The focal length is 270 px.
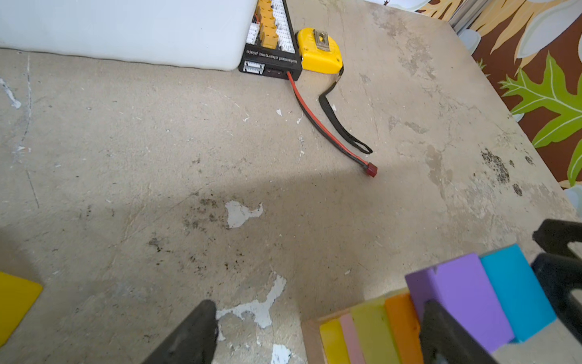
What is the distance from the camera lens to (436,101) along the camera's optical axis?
1.293ft

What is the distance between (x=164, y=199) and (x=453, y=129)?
38.6cm

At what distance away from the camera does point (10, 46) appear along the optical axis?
210 millimetres

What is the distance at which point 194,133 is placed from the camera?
0.24m

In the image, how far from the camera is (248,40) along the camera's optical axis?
0.937ft

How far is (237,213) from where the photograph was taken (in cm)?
22.1

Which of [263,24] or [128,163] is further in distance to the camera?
[263,24]

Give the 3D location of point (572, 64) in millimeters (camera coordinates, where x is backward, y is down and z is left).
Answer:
(-431, -203, -521)

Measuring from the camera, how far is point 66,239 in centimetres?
18.1

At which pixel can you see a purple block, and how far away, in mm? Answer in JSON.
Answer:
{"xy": [465, 301], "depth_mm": 93}

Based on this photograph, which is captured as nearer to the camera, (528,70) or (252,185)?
(252,185)

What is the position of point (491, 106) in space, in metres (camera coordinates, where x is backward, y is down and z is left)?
(-0.453, -0.131, -0.372)

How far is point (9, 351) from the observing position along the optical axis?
0.16 metres

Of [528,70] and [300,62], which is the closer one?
[300,62]

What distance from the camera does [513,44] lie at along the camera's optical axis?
0.51 metres

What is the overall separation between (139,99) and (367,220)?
0.23 meters

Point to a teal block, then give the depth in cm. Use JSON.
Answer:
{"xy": [515, 292], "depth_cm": 10.2}

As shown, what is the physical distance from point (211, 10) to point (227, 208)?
0.473 ft

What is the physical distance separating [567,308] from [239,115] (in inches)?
9.91
